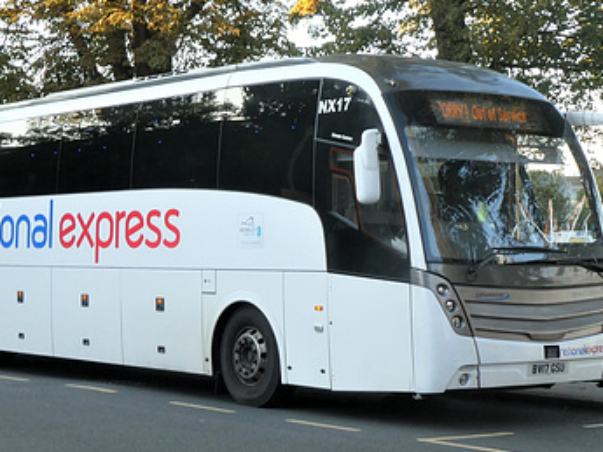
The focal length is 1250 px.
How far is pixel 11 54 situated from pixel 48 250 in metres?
11.2

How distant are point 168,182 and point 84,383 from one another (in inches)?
131

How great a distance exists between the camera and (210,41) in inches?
948

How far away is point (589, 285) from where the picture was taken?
41.5ft

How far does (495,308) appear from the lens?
1191 centimetres

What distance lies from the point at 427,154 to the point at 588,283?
215cm

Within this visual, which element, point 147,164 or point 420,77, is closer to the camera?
point 420,77

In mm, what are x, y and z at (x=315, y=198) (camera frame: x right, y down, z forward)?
(144, -290, 12890)

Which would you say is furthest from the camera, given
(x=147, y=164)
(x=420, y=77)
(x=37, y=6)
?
(x=37, y=6)

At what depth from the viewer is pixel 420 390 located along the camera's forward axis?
38.0ft

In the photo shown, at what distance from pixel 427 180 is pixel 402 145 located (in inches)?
16.3

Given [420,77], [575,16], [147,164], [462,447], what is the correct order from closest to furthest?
[462,447] → [420,77] → [147,164] → [575,16]

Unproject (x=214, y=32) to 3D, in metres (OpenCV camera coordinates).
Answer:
(-1.66, -3.68, 23.53)

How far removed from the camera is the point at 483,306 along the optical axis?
11838 millimetres

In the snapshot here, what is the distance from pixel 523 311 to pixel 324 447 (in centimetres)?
264

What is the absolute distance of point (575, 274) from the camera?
12513 millimetres

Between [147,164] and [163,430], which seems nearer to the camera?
[163,430]

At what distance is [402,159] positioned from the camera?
39.4ft

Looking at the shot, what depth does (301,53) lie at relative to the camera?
23.7 m

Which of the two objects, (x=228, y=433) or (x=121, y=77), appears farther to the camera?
(x=121, y=77)

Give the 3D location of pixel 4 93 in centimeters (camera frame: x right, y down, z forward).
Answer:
(-634, -283, 2637)

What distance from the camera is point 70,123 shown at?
55.5 ft

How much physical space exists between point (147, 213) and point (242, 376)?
2.66 meters
